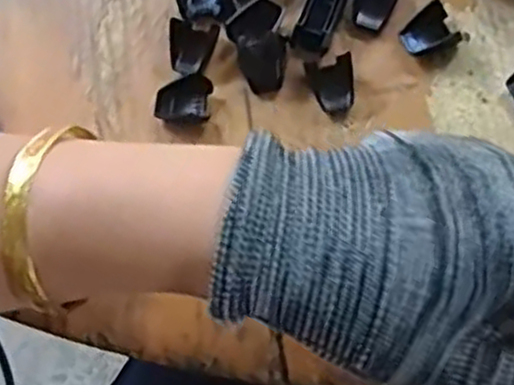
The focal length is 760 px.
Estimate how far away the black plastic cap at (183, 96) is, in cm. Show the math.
Edges: (156, 93), (212, 93)
Actual size: about 2.3 cm
Apparent size = 212 - 156 = 56 px
Distance = focal length * actual size / apparent size = 760 * 2.3 / 56 = 31.2 cm
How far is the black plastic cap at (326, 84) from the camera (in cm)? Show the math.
Edges: (338, 55), (338, 117)
Actual size: about 2.5 cm
Apparent size = 117 - 55 = 62 px
Distance = focal length * actual size / apparent size = 760 * 2.5 / 62 = 30.6 cm
